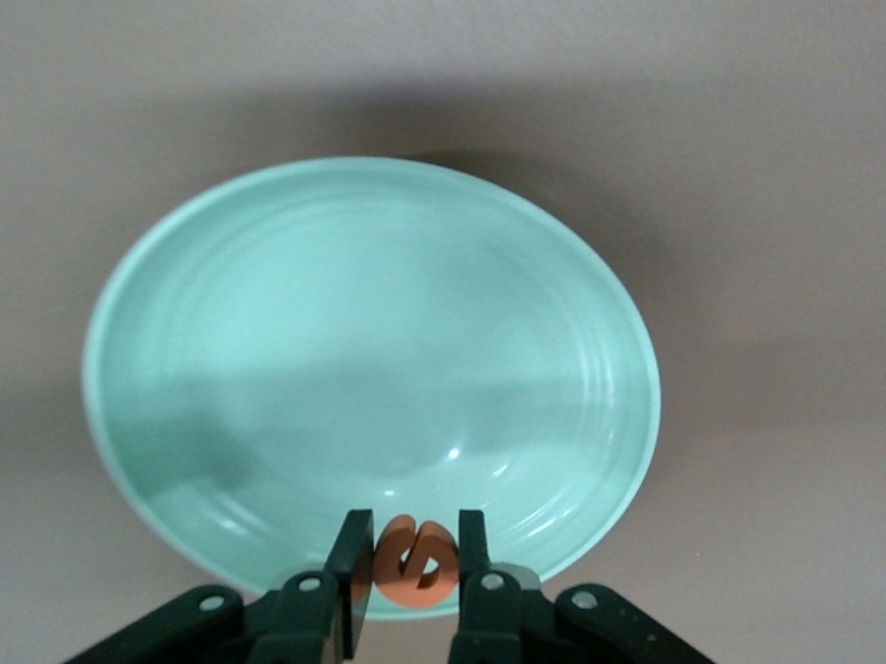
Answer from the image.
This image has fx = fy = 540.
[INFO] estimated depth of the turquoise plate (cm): 19.7
